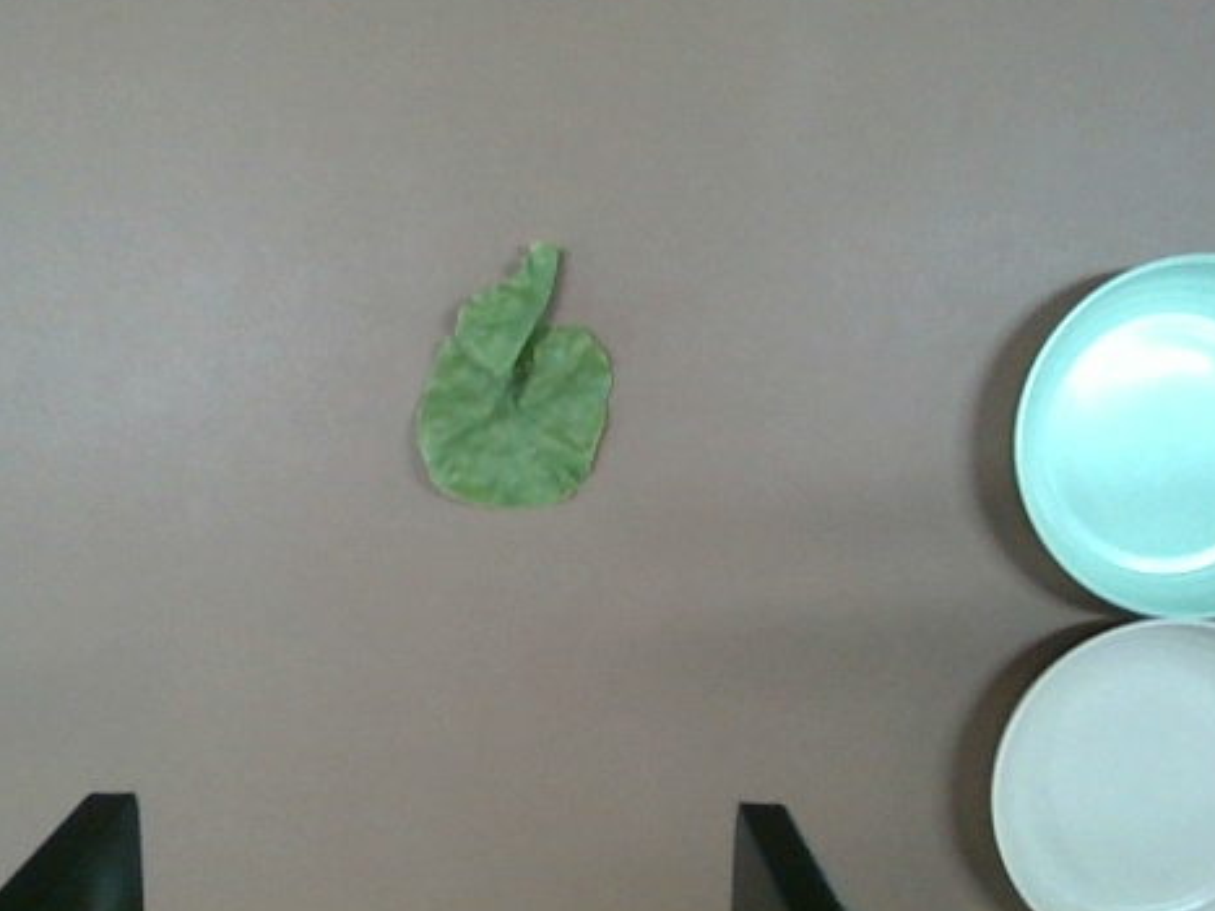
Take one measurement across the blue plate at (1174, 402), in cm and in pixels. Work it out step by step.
Real span ≈ 19.7 cm
Edge pixels: (1170, 258), (1170, 615)
Span in pixels = 615 − 258 = 357 px
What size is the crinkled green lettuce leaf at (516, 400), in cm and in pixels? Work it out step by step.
Real span ≈ 14.4 cm
Edge pixels: (484, 504), (561, 258)
Span in pixels = √((561 − 484)² + (504 − 258)²) = 258 px
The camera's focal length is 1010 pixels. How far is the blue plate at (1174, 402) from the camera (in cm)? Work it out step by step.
Depth = focal length × real span / span in pixels = 1010 × 19.7 / 357 = 55.7 cm
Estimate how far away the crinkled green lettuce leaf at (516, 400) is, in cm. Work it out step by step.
Depth = focal length × real span / span in pixels = 1010 × 14.4 / 258 = 56.4 cm
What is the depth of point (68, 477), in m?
0.57
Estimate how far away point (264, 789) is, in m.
0.58
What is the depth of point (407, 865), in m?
0.58
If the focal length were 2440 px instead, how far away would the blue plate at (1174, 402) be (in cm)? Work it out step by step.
Depth = focal length × real span / span in pixels = 2440 × 19.7 / 357 = 134.6 cm
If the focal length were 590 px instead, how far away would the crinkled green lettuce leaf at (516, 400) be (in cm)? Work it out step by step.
Depth = focal length × real span / span in pixels = 590 × 14.4 / 258 = 32.9 cm
